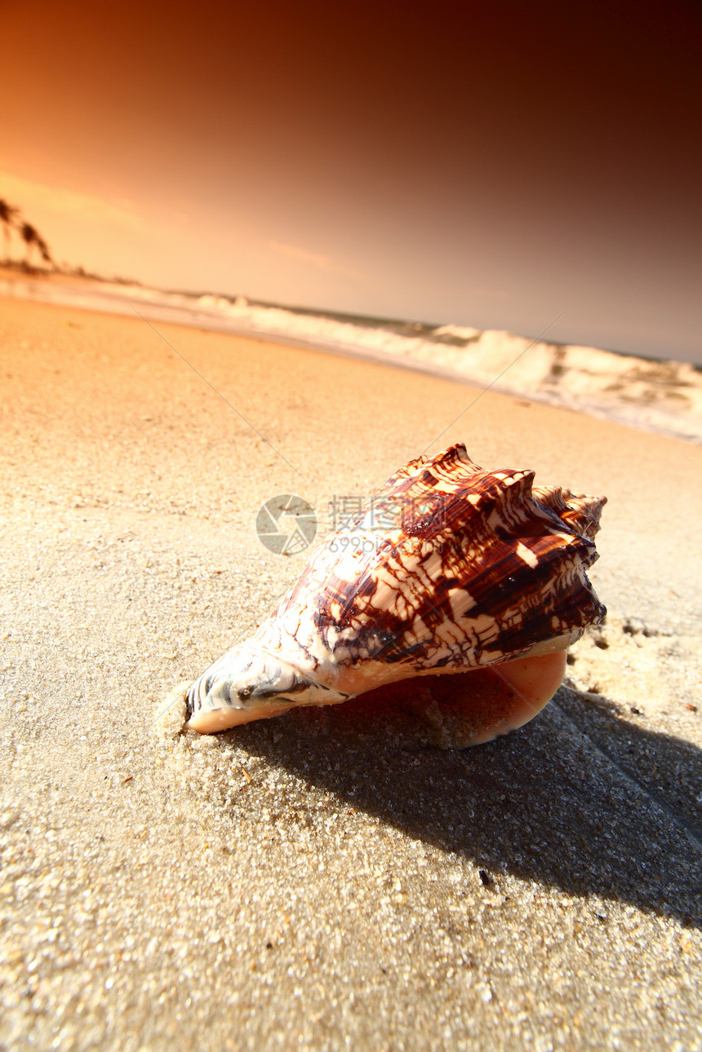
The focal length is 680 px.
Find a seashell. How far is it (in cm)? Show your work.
Location: (425, 606)
Endpoints: (188, 704), (596, 530)
Apparent size = sqrt((596 - 188)^2 + (704 - 530)^2) = 444 px
Actual size ≈ 12.0 cm
Distance from the camera = focal length * actual size / apparent size = 680 * 12.0 / 444 = 18.4 cm
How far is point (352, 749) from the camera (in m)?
0.192
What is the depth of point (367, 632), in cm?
17.8
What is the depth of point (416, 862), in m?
0.172
